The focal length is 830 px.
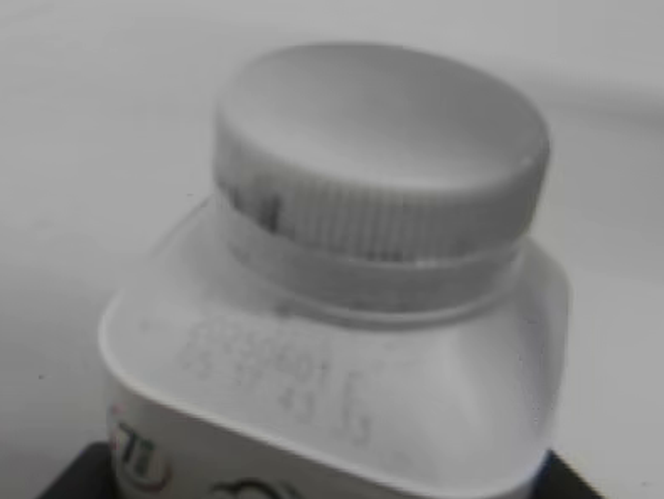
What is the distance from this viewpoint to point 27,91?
362mm

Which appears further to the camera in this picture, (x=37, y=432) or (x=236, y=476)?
(x=37, y=432)

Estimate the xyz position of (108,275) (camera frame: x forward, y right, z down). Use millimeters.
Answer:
(255, -70, 8)

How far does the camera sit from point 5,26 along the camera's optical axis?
42.6 cm

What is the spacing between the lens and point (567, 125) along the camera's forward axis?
38.0cm

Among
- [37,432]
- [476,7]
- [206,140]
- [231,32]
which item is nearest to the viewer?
[37,432]

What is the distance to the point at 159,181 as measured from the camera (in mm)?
306

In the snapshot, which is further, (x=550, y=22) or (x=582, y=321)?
(x=550, y=22)

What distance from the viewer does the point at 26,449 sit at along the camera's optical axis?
194 millimetres

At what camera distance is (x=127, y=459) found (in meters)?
0.095

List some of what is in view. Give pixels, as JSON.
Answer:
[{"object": "round white screw cap", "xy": [380, 162]}]

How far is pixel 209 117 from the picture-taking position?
1.170 ft

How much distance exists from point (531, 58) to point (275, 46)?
0.451ft

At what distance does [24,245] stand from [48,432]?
0.085 meters

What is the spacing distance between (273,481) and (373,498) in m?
0.011

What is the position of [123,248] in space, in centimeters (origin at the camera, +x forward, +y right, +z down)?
(26.8, -6.8, 0.0)

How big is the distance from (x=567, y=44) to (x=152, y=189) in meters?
0.276

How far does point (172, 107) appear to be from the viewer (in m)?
0.361
